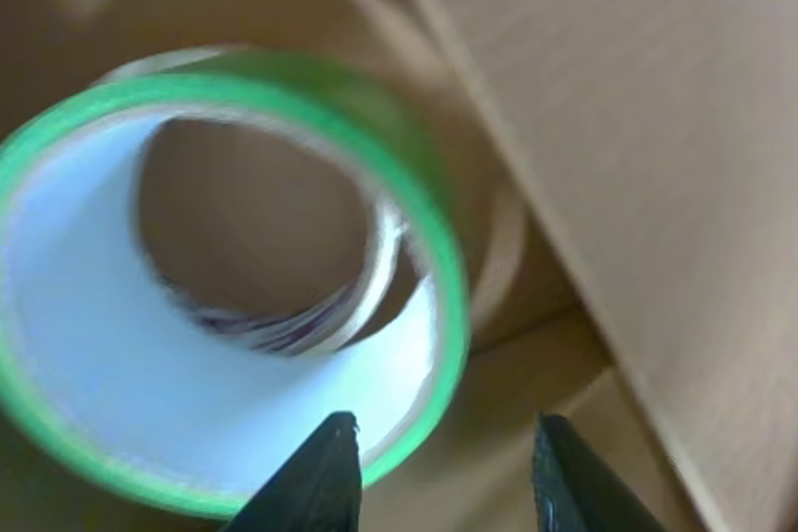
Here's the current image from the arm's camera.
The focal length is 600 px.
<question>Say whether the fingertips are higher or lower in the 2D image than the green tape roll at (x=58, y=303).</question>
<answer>In the 2D image, the fingertips appear lower than the green tape roll at (x=58, y=303).</answer>
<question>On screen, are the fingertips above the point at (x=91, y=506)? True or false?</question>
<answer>True.</answer>
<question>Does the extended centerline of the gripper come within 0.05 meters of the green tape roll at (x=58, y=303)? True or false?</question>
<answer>false</answer>
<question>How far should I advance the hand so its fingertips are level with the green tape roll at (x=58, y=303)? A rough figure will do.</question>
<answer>3 centimeters in the pointing direction.</answer>
